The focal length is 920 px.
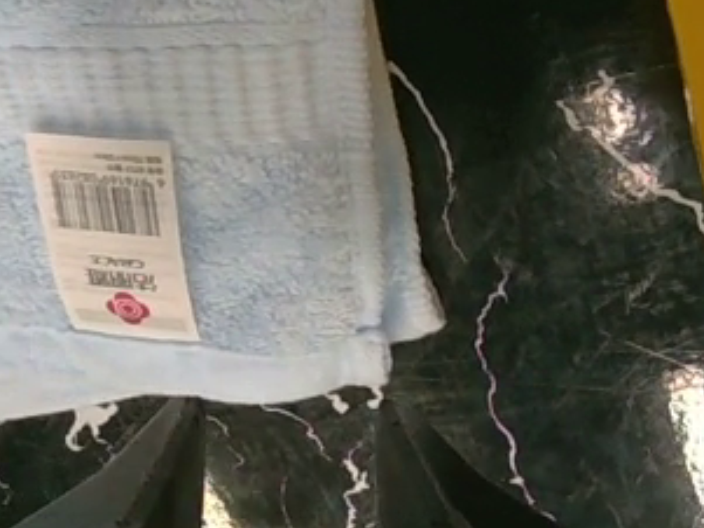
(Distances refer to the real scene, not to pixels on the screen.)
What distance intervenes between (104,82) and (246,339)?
2.43 inches

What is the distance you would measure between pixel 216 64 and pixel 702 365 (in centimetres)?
11.7

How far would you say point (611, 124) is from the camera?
17.0 centimetres

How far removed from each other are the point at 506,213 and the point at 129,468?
0.322ft

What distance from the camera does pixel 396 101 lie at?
17.3 cm

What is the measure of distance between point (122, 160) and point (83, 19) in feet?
0.09

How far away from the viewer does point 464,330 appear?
0.20m

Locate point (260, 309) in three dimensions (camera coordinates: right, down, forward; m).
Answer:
(-0.020, 0.010, 0.196)

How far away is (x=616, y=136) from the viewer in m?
0.17

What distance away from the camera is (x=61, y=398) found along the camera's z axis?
0.22 meters

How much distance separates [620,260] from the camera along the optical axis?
0.18 metres

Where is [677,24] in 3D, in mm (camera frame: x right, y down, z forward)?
(34, -25, 100)

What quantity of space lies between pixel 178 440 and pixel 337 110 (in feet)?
0.24

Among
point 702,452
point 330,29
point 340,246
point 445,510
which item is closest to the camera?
point 445,510

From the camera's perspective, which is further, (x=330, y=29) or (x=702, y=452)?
(x=702, y=452)

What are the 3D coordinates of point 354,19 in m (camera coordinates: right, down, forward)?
(0.000, -0.042, 0.160)

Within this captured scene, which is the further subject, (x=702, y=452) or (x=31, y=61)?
(x=702, y=452)

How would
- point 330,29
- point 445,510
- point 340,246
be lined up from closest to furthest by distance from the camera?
point 445,510 → point 330,29 → point 340,246

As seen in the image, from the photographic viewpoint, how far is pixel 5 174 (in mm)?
192

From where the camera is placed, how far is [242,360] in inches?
7.91

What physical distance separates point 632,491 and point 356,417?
0.219 feet

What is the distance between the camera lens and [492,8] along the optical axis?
16.2cm

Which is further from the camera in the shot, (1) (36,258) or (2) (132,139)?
(1) (36,258)
